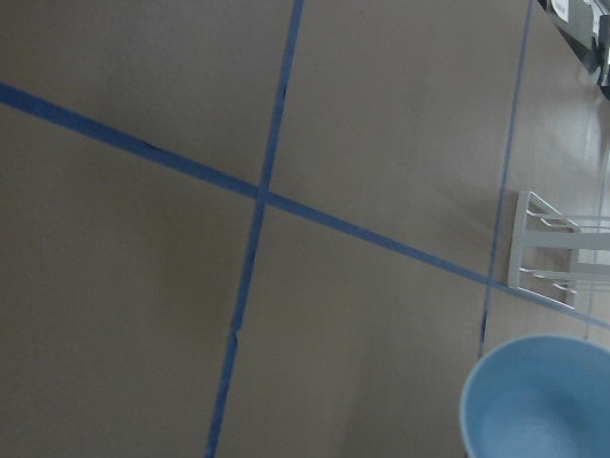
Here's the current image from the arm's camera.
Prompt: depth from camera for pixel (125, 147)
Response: 31.7 cm

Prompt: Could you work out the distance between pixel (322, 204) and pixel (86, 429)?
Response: 24.2 cm

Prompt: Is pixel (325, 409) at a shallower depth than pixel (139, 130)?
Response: no

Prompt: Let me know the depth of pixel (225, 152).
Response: 37.2 cm

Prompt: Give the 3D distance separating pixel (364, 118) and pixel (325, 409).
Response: 25.7 cm

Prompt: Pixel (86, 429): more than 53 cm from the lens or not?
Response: no

